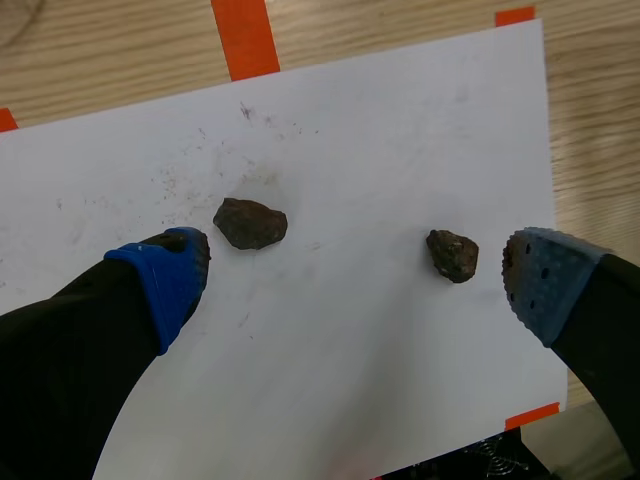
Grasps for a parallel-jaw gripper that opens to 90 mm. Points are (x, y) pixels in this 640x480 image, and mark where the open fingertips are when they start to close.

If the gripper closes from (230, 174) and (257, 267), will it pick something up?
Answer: Yes

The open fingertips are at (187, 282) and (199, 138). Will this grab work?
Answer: No

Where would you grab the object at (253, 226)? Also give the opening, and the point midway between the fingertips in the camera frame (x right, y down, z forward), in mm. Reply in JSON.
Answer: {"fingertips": [[247, 269], [252, 173]], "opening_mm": 41, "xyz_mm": [-31, -10, 167]}

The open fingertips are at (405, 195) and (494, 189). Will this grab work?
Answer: No

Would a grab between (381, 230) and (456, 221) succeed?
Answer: No

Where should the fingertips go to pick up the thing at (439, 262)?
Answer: [[405, 259], [484, 250]]

